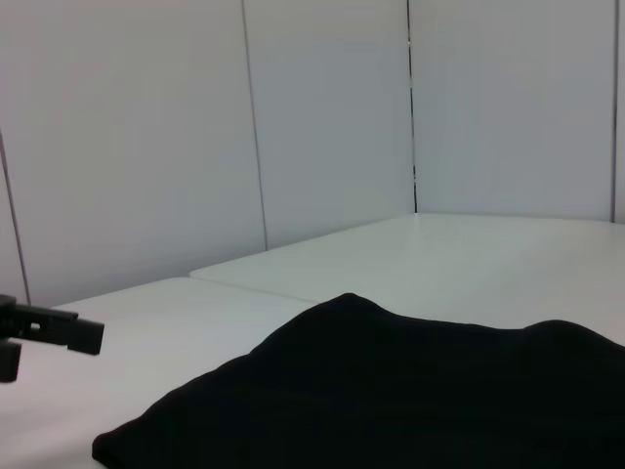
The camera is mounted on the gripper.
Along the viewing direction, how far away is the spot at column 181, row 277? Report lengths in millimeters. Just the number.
871
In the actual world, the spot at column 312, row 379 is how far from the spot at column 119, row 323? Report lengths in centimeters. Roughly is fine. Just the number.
30
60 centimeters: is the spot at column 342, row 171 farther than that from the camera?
Yes.
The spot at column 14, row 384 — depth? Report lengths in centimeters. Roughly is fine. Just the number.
51
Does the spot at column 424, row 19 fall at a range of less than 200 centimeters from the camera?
Yes.
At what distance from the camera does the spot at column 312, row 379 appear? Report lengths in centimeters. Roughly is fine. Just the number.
46
